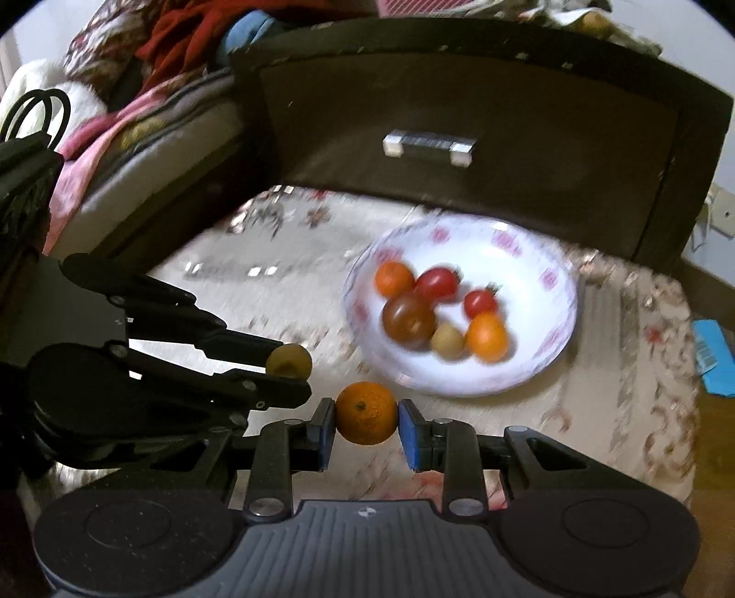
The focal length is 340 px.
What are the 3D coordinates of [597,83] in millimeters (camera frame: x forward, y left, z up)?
(173, -182, 192)

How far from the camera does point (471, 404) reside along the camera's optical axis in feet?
0.748

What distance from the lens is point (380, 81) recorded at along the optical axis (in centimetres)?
27.7

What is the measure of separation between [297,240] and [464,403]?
260mm

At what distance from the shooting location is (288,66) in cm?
30.3

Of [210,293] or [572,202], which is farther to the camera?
[210,293]

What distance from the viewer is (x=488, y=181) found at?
12.01 inches

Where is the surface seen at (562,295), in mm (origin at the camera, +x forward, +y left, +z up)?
(235, -150, 23)

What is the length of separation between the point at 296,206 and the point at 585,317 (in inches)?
14.16

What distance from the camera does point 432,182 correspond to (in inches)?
13.44

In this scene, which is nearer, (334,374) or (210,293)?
(334,374)

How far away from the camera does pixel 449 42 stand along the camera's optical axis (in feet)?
0.698

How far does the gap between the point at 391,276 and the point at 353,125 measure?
19.5 cm

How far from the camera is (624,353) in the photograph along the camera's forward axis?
0.221m

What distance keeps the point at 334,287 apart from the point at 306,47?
26.9 centimetres

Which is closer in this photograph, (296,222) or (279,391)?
(279,391)

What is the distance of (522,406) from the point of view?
8.60 inches

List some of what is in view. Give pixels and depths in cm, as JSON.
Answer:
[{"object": "tabletop", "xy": [285, 294], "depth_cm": 32.8}, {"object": "bowl", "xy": [558, 317], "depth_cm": 22.8}]
